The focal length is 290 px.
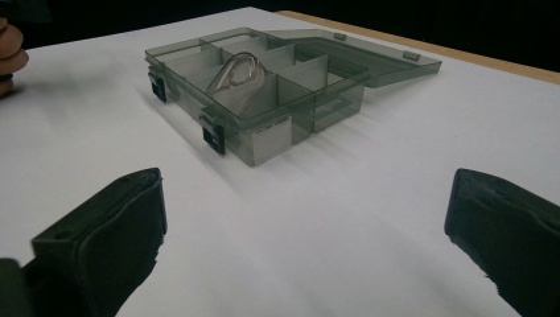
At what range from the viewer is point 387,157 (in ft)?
0.723

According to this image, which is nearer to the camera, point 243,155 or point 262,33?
point 243,155

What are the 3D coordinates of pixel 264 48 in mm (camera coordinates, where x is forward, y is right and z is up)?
(337, -17, 129)

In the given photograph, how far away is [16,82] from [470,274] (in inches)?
19.20

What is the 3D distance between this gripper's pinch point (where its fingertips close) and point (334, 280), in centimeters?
6.7

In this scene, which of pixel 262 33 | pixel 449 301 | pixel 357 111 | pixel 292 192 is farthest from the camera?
pixel 262 33

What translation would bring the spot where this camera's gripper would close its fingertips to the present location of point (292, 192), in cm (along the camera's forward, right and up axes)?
(8.2, 0.0, -1.6)

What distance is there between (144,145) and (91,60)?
257 millimetres

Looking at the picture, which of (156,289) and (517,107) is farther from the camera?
(517,107)

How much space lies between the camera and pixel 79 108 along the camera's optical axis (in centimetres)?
29.4

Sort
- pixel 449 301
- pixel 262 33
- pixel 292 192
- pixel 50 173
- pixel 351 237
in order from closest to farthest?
pixel 449 301 < pixel 351 237 < pixel 292 192 < pixel 50 173 < pixel 262 33

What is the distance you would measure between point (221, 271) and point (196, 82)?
16.5 cm

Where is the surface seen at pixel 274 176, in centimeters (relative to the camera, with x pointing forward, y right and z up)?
(20.7, -0.4, -1.3)

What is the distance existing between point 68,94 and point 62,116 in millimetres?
56

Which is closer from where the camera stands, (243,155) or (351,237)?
(351,237)

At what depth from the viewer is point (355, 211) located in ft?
0.590

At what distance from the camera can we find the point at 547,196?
0.610 feet

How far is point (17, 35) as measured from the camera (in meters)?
0.307

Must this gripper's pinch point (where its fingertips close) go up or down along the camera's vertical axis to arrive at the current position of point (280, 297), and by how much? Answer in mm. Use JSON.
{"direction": "down", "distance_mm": 61}

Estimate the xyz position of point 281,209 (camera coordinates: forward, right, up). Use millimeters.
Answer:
(183, 2, -33)

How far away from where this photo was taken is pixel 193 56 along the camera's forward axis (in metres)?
0.289

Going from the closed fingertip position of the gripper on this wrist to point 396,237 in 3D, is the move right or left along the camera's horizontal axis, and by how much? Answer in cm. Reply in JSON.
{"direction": "right", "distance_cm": 5.9}

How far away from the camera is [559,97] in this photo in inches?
11.48

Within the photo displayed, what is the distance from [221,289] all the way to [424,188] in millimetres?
145

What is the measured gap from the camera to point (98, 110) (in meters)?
0.292

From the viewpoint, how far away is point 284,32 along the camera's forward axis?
45.8 cm

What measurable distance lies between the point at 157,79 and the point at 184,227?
0.169 m
